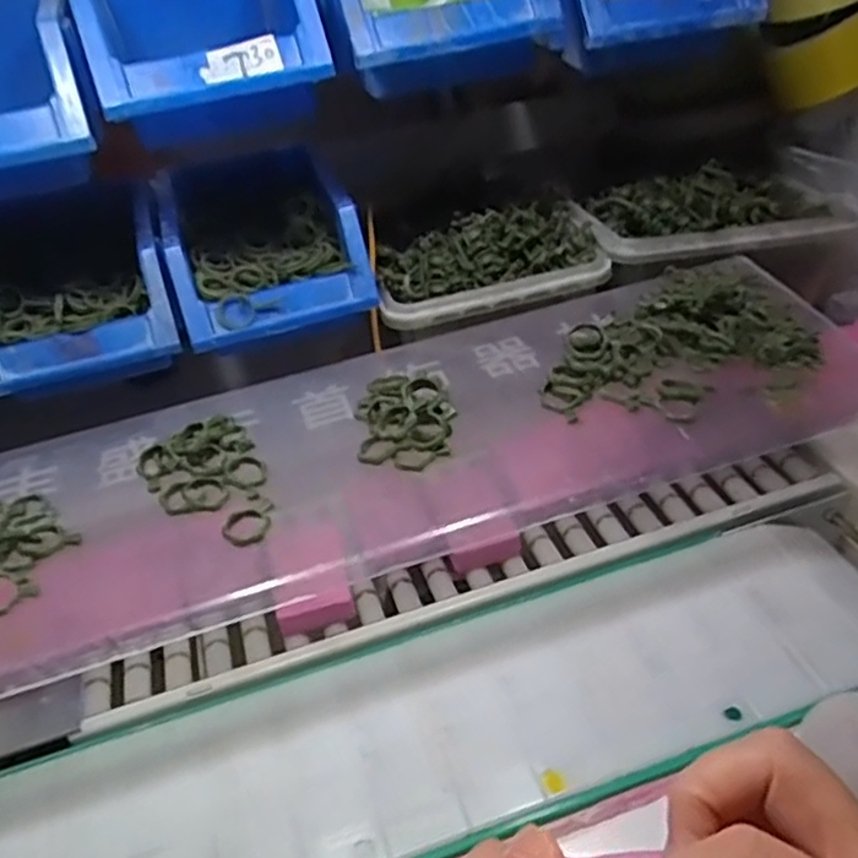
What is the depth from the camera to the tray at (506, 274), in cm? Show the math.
Edges: (380, 310), (609, 258)
Real span across the line of sight ≈ 16.4 cm
Span in the image = √((609 - 380)² + (310 - 258)²) = 235 px
Focal length ≈ 780 px
Distance = focal length × real span / span in the image = 780 × 16.4 / 235 = 54.4 cm
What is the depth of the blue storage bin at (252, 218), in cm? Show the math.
Edges: (166, 271), (358, 218)
Real span across the line of sight ≈ 14.1 cm
Span in the image = √((358 - 166)² + (271 - 218)²) = 199 px
Distance = focal length × real span / span in the image = 780 × 14.1 / 199 = 55.3 cm
